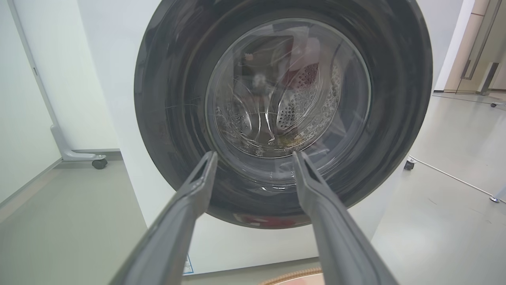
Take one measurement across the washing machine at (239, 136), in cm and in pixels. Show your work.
Physical size ≈ 55.7 cm
Opposite edges: (118, 136), (415, 136)
Apparent size = 415 − 118 = 297 px
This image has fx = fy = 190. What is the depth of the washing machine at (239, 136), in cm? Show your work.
Distance from the camera = focal length × physical size / apparent size = 190 × 55.7 / 297 = 35.6 cm
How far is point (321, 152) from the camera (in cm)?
42.7
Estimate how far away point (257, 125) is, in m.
0.388
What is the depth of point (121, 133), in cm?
32.5
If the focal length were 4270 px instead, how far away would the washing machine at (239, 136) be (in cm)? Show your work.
Distance from the camera = focal length × physical size / apparent size = 4270 × 55.7 / 297 = 800.8 cm
